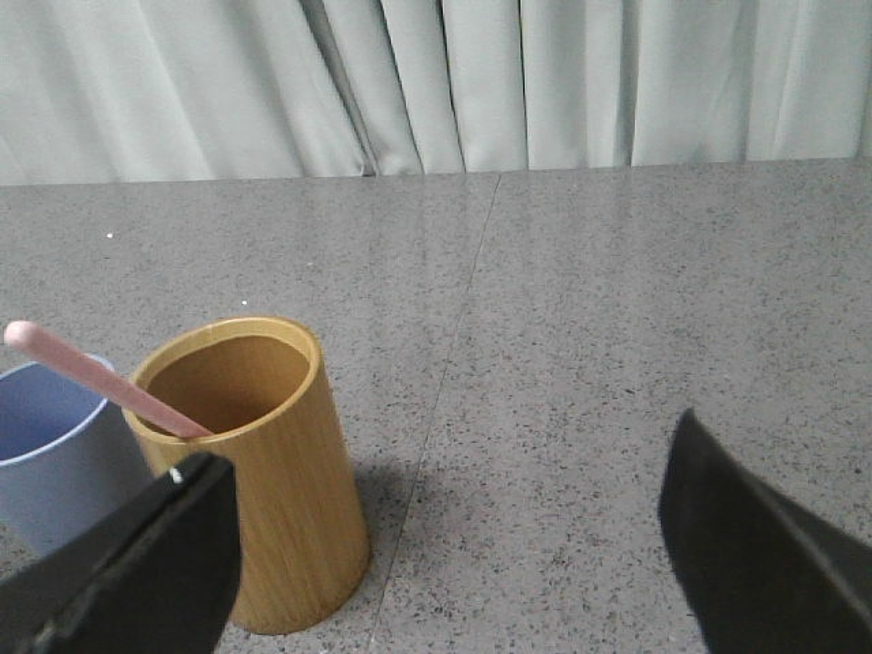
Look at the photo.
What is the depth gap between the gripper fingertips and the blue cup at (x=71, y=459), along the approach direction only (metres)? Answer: 0.160m
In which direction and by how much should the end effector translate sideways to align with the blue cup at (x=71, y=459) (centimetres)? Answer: left by 16.4cm
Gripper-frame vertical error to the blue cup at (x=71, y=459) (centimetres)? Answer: down by 9.7cm
